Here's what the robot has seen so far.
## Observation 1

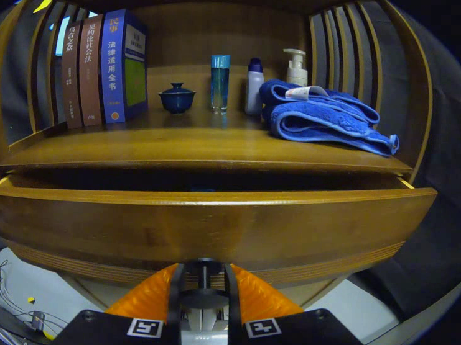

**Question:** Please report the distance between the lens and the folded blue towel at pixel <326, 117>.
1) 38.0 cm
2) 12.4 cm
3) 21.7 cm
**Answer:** 3)

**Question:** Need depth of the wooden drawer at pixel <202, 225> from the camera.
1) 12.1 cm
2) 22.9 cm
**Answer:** 1)

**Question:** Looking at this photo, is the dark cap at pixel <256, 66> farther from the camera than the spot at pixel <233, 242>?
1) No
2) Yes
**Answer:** 2)

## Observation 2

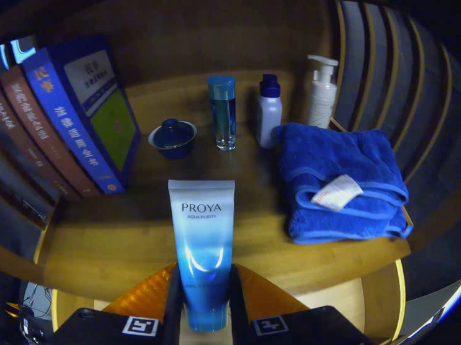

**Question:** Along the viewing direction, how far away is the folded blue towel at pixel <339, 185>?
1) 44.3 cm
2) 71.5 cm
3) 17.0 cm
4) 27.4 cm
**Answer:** 3)

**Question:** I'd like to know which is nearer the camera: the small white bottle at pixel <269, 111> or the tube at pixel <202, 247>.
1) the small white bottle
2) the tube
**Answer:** 2)

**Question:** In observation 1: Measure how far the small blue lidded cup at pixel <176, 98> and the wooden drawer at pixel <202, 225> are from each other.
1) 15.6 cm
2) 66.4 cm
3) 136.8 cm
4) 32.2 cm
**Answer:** 4)

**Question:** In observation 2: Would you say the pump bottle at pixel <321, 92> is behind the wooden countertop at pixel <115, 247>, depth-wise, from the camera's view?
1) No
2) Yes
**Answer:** 2)

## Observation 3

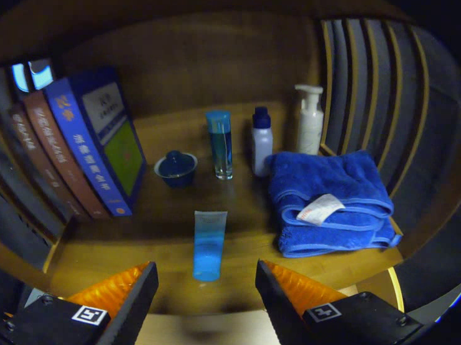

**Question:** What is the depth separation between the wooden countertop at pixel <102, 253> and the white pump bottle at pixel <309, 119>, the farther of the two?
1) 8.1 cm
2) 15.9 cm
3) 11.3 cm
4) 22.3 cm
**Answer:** 1)

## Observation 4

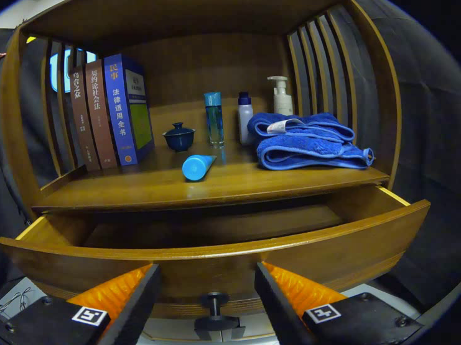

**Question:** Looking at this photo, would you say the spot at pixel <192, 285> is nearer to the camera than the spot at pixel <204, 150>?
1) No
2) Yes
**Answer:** 2)

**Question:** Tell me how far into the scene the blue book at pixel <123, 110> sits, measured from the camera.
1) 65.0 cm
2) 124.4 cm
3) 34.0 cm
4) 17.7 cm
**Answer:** 3)

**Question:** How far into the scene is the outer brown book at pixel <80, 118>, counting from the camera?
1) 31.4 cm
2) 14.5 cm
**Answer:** 1)

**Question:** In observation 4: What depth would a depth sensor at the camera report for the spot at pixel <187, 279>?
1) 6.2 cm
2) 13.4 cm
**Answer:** 2)

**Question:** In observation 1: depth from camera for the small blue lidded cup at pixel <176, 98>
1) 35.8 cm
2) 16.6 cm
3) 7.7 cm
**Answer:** 1)

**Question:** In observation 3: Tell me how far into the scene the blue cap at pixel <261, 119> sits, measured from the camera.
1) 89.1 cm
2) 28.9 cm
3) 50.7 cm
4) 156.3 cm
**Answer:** 2)

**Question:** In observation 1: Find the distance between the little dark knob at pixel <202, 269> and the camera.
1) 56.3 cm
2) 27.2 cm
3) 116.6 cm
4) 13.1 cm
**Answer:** 4)

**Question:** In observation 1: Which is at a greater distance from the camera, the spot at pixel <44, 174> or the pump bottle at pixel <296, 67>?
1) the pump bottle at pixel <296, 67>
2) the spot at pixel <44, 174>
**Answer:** 1)

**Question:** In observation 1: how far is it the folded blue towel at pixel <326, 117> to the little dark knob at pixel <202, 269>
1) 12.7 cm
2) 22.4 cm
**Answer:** 2)

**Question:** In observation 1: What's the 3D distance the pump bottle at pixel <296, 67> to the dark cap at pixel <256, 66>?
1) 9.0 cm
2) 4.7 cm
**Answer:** 1)

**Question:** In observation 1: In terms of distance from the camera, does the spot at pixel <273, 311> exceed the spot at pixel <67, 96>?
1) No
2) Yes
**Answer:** 1)

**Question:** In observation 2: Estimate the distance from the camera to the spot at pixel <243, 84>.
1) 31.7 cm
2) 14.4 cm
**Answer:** 1)

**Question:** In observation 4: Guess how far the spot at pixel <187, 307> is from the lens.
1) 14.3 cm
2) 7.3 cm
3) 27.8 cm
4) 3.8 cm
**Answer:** 1)

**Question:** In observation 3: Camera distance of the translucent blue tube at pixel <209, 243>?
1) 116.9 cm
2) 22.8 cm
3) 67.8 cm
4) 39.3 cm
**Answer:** 2)

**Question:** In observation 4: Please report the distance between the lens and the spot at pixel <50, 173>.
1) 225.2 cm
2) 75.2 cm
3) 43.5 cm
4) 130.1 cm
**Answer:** 2)

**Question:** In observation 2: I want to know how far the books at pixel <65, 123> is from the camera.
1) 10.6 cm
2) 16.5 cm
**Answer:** 2)

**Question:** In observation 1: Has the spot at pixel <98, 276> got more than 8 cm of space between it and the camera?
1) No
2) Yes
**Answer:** 2)

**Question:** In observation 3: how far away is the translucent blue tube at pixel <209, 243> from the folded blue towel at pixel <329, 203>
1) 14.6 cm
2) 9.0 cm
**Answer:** 1)

